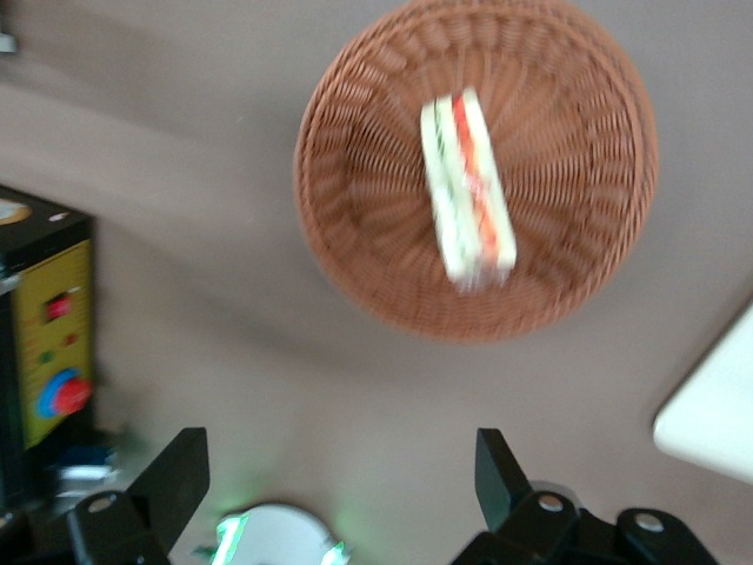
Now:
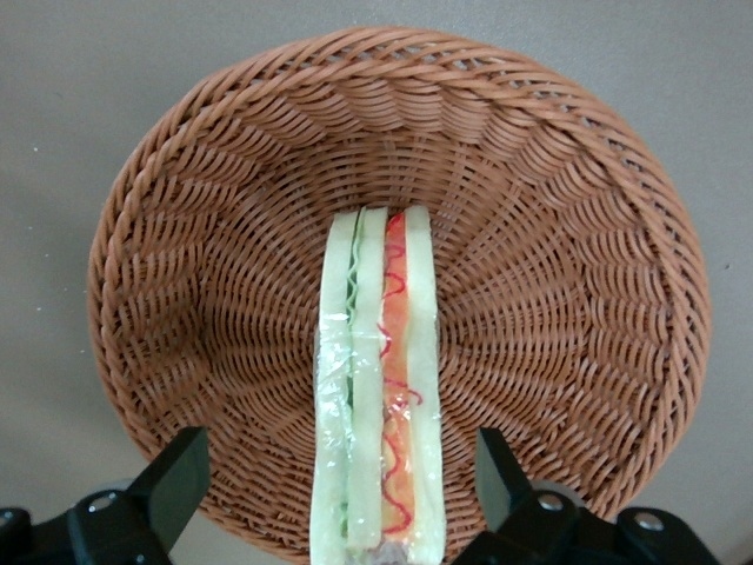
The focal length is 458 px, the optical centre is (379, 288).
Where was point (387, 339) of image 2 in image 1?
[465, 159]
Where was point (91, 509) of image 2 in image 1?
on the gripper
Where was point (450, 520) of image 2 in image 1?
[526, 296]
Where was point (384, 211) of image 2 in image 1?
[449, 97]
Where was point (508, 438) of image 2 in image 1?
[555, 235]
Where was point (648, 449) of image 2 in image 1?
[636, 202]
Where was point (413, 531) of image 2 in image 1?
[497, 245]
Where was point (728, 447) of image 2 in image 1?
[711, 212]
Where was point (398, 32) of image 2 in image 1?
out of view
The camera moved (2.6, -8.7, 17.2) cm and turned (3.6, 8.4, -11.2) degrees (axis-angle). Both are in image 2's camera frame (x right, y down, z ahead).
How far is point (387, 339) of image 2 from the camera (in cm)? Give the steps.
Match in image 1: (465, 159)
Lens distortion: small
With the camera's turn undone = (465, 159) rotated by (-3.6, -8.4, 11.2) degrees = (416, 204)
Shift in y = 204 − 339 = -135 px
Pixels from centre = 204 − 288 = -84 px
Depth = (focal length × move down − pixels from centre × move ahead) / shift = (458 × (-8.7) − (-84) × 17.2) / (-135) = (-3984.6 − (-1444.8)) / (-135) = -2539.8 / (-135) = 18.8 cm
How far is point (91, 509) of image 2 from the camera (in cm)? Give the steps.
Match in image 1: it moves with the camera, so can't triangulate
Depth ≈ 10.2 cm
